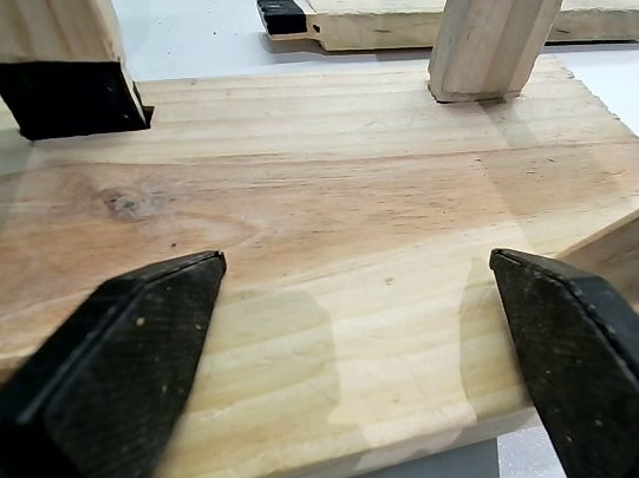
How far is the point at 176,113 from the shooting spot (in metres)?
0.153

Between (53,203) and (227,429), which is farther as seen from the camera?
(53,203)

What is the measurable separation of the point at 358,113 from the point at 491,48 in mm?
63

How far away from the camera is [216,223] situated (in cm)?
11.5

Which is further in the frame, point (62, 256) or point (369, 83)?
point (369, 83)

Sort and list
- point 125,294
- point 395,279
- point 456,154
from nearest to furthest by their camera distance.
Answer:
point 125,294 → point 395,279 → point 456,154

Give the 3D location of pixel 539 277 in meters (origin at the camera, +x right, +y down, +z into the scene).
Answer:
(0.046, 0.008, 0.073)

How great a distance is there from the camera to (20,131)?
145 mm

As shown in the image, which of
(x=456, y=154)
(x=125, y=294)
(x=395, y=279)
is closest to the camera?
(x=125, y=294)

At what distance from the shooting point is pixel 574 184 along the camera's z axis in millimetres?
131

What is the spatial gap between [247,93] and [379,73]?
0.214ft

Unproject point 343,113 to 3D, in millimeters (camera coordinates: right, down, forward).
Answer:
(10, -54, 155)

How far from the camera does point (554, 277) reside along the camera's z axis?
2.67 inches

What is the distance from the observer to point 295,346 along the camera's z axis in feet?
0.297

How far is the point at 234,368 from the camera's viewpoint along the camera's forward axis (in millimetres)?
88

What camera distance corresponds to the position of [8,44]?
0.406 ft

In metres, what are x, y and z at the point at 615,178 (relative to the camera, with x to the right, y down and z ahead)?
(0.116, -0.024, 0.133)

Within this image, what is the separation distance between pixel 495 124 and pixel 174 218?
13.5 cm

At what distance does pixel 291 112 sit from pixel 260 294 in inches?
3.52

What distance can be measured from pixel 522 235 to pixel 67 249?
140 millimetres

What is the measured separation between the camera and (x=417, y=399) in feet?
0.271

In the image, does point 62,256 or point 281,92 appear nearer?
point 62,256

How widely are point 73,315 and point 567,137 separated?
0.180 metres
